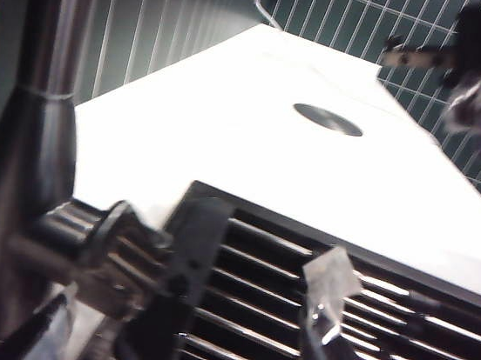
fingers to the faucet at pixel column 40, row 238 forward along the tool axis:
6.8cm.
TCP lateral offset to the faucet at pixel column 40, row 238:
Left 7.0cm.
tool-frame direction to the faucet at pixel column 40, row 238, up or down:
Down.
